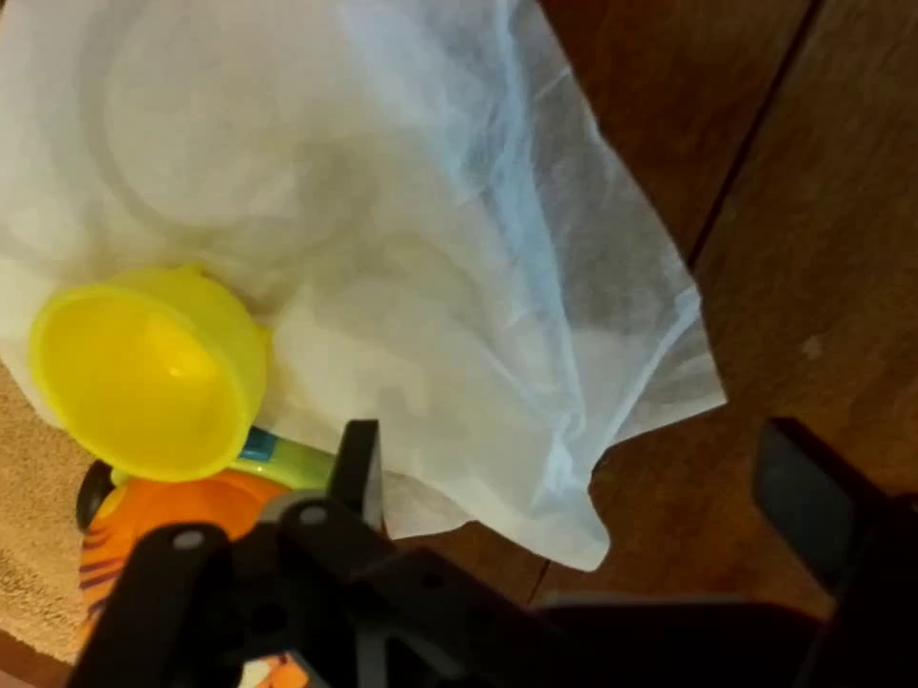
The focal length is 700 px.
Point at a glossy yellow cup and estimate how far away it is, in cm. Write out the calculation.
Location: (147, 377)
Opposite edges: (32, 374), (267, 374)
Span in pixels = 267 - 32 = 235 px
Physical span ≈ 6.2 cm
Distance = focal length · physical span / span in pixels = 700 · 6.2 / 235 = 18.5 cm
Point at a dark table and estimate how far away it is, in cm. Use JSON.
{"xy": [905, 287], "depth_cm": 18.2}
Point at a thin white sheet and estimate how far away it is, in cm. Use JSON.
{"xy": [378, 249], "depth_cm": 17.9}
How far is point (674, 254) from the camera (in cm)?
17.2
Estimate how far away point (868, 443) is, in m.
0.216
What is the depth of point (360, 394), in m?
0.185
